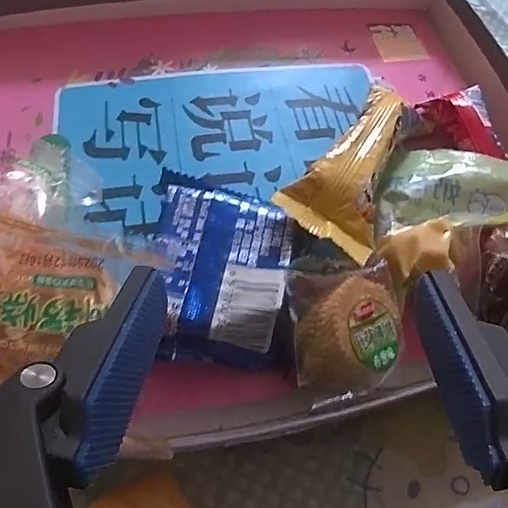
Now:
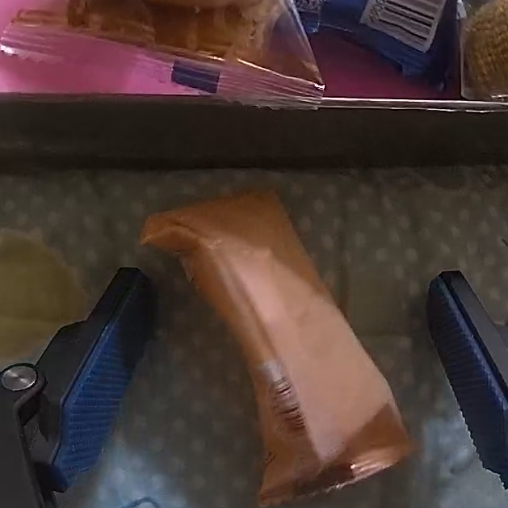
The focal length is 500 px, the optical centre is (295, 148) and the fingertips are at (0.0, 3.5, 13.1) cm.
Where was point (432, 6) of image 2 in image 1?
[265, 323]
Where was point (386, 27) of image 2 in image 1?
[229, 343]
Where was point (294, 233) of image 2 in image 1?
[184, 498]
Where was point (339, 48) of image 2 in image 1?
[194, 365]
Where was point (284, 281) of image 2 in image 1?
out of view
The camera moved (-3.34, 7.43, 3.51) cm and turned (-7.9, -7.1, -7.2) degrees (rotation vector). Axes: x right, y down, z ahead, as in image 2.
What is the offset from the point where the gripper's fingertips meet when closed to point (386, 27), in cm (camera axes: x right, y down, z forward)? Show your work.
Same point in image 1: (229, 343)
Lens distortion: too large to triangulate
Depth by eye ≈ 13.2 cm
Right of the camera = (x - centre x) × depth / focal length = (386 - 295) × 13.2 / 500 = 2.4 cm
Down from the camera = (y - centre y) × depth / focal length = (27 - 148) × 13.2 / 500 = -3.2 cm
From the fingertips = (right, down, depth) - fingertips = (2.4, -3.2, 13.2) - (0.0, 3.5, 13.1) = (2.4, -6.7, 0.1) cm
Between the fingers? no
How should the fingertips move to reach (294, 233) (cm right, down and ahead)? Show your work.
Same point in image 1: (184, 498)
Lens distortion: too large to triangulate
Depth by eye ≈ 11.4 cm
Right of the camera = (x - centre x) × depth / focal length = (294 - 295) × 11.4 / 500 = 0.0 cm
Down from the camera = (y - centre y) × depth / focal length = (233 - 148) × 11.4 / 500 = 1.9 cm
From the fingertips = (right, down, depth) - fingertips = (0.0, 1.9, 11.4) - (0.0, 3.5, 13.1) = (0.0, -1.6, -1.7) cm
Between the fingers? no
